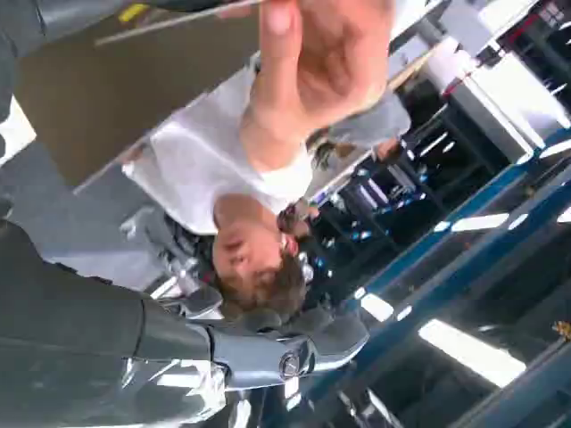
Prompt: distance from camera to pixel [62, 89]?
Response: Roughly 0.383 metres.

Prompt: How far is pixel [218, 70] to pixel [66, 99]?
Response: Roughly 0.161 metres.

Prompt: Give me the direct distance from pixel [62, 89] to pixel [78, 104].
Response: Roughly 0.030 metres.

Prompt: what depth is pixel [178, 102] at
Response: Roughly 0.356 metres.

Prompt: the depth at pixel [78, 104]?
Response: Roughly 0.374 metres.

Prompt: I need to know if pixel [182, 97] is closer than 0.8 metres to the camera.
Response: Yes.

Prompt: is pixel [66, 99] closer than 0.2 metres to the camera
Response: No.

